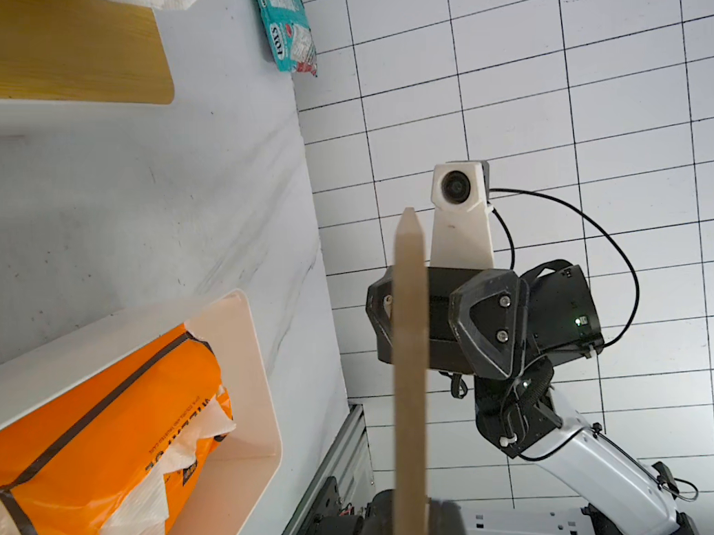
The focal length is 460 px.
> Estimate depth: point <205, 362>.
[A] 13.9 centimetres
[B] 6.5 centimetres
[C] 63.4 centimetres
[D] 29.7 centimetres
[D] 29.7 centimetres
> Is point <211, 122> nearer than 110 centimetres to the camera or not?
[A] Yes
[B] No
[A] Yes
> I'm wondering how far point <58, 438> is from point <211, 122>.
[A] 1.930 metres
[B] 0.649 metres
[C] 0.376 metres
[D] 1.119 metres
[C] 0.376 metres
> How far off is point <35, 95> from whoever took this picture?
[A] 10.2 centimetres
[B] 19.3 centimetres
[B] 19.3 centimetres
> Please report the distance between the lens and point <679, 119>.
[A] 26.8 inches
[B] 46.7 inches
[A] 26.8 inches
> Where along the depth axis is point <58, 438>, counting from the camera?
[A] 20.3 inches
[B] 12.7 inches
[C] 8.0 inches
[C] 8.0 inches
